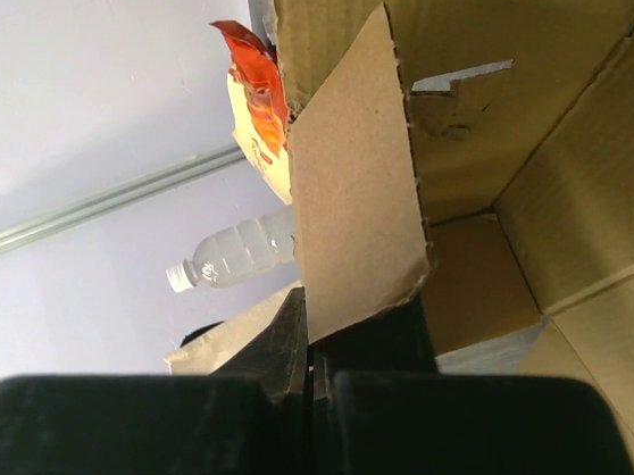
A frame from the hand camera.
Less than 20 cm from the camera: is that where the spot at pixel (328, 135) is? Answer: Yes
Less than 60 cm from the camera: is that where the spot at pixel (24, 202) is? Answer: No
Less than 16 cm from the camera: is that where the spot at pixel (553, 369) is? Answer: No
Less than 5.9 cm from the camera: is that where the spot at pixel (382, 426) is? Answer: Yes
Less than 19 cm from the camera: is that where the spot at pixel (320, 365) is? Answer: Yes
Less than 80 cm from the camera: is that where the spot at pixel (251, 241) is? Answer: Yes
